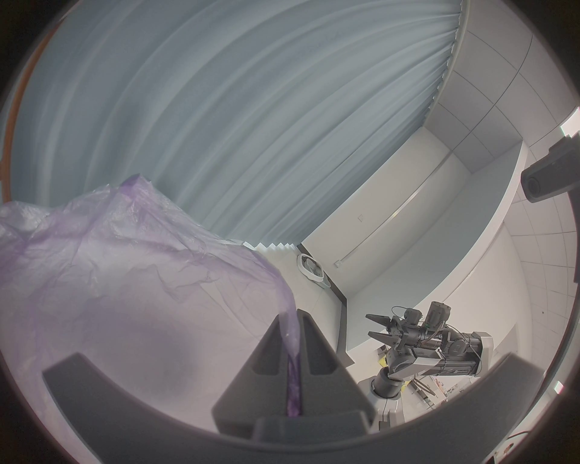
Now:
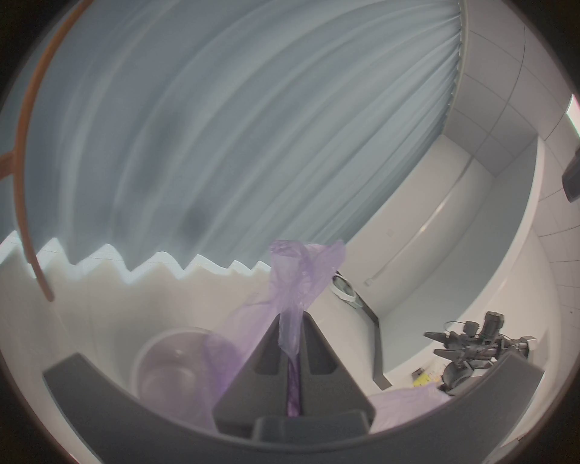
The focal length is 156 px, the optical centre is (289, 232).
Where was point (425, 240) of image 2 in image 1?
[395, 226]
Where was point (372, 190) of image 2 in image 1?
[343, 175]
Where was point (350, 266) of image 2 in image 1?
[320, 247]
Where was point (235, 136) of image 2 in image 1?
[194, 120]
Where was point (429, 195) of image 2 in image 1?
[403, 184]
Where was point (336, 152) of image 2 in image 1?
[300, 136]
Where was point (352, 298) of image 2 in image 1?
[321, 279]
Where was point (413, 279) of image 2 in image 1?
[381, 263]
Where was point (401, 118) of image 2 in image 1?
[375, 106]
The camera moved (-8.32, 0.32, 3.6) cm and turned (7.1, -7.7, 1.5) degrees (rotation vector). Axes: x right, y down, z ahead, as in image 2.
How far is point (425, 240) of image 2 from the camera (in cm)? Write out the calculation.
In image 1: (395, 226)
Lens distortion: too large to triangulate
Depth by eye ≈ 159.5 cm
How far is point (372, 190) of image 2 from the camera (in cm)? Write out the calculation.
In image 1: (343, 175)
Lens distortion: too large to triangulate
Depth by eye ≈ 118.6 cm
